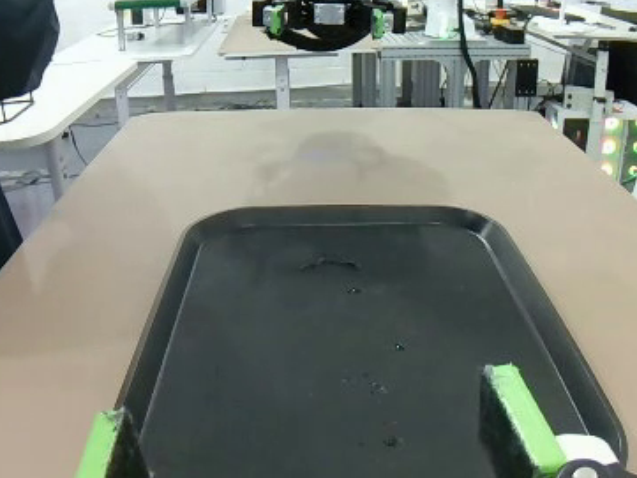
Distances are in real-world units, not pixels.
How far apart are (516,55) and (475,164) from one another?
1.68 m

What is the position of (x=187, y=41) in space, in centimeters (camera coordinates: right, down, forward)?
(-51.4, -78.1, 241.2)

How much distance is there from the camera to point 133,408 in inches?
13.00

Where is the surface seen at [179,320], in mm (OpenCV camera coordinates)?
(-94, 56, 425)

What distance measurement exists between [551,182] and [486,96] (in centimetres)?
202.0

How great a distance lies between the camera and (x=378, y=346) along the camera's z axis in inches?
15.63

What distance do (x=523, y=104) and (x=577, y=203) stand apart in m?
1.94

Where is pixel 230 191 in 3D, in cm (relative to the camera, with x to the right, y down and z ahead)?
(-8.7, -4.7, 62.4)

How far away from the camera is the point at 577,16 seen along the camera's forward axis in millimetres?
2342

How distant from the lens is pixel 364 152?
0.71m

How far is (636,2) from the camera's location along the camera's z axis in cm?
202.4

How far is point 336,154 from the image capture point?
71.6 cm

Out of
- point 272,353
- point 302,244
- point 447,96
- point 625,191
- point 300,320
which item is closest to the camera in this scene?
point 272,353

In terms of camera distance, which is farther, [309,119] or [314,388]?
[309,119]

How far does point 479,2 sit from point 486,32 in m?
0.44

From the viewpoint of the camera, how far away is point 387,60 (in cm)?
245.9

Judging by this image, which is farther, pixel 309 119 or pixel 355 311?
pixel 309 119

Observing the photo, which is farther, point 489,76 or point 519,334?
point 489,76

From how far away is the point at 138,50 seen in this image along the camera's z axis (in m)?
2.31

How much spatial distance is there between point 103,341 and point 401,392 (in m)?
0.20

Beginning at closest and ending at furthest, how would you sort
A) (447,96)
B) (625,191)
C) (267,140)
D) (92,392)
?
(92,392)
(625,191)
(267,140)
(447,96)

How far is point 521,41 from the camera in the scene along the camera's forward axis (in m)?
2.26

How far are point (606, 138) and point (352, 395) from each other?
2516mm
